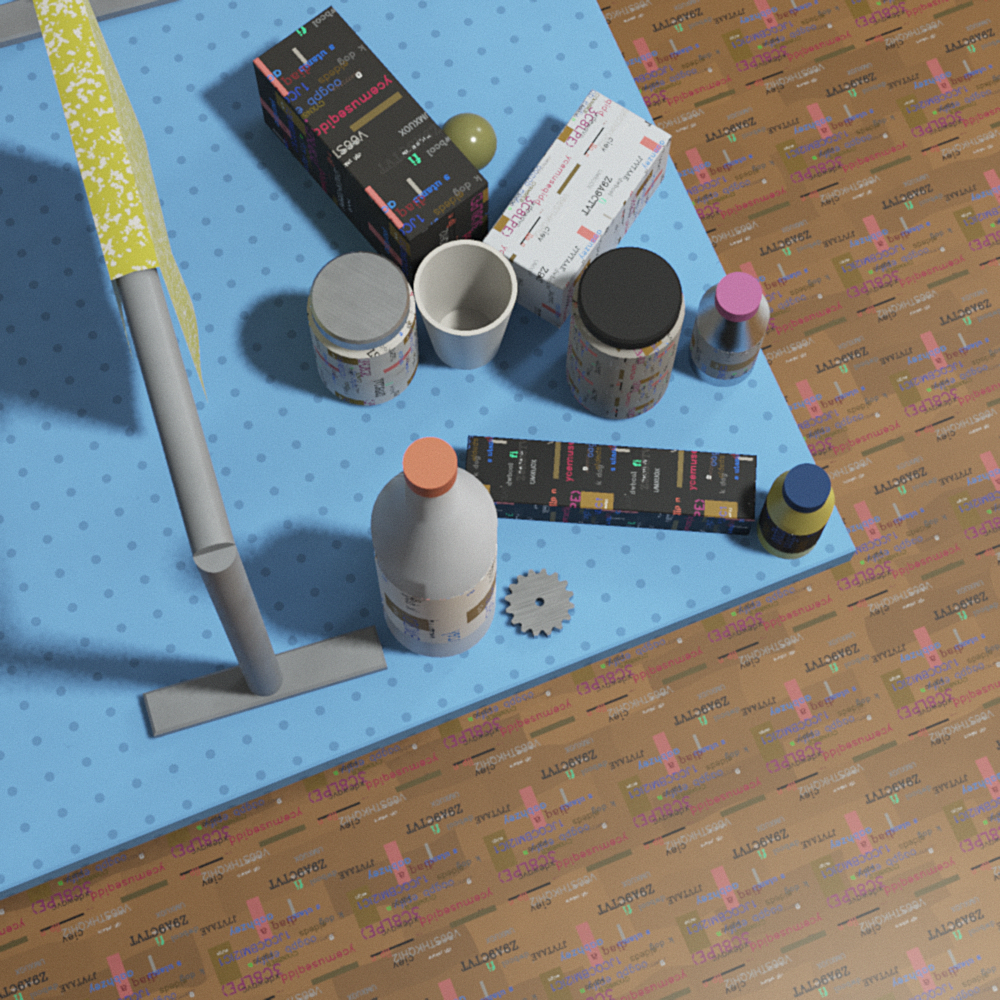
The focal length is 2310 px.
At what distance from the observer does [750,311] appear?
4.936 ft

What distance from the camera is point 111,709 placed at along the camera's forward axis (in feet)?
5.041

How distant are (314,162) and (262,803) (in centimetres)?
101.1

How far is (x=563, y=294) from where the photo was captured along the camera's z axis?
1.563 meters

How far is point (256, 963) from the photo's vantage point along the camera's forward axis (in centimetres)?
240.3

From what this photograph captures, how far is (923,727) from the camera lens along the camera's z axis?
8.147 feet

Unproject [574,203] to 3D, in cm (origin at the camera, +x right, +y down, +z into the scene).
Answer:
(5.1, -20.2, 157.3)

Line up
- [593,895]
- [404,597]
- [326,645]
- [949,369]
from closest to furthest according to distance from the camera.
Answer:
[404,597]
[326,645]
[593,895]
[949,369]

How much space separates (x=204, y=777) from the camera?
4.998ft

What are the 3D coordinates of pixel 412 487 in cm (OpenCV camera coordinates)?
(-4.8, -0.7, 127.9)

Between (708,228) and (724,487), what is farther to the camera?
(708,228)

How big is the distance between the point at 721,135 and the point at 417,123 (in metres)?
1.182

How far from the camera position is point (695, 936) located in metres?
2.415

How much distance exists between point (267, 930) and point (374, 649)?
956 mm

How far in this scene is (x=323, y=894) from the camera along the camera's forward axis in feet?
7.955

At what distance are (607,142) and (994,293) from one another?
1156 millimetres

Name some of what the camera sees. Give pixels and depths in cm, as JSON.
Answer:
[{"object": "jar", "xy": [624, 332], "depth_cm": 146.6}, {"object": "ball", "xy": [472, 137], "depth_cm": 161.8}]

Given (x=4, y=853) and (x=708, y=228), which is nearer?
(x=4, y=853)
